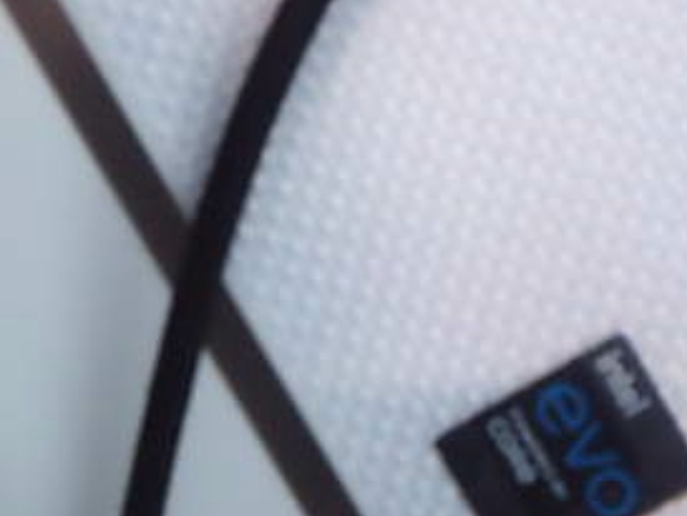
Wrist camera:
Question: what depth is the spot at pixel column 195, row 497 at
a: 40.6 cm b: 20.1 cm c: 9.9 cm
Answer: c

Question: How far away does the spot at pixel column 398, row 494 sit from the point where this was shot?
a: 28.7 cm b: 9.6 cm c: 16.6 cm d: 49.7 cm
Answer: b

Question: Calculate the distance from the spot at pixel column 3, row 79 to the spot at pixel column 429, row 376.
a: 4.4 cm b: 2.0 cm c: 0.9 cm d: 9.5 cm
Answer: a

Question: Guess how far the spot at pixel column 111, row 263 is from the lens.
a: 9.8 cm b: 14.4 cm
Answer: a

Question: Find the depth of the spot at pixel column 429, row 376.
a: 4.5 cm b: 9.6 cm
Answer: b

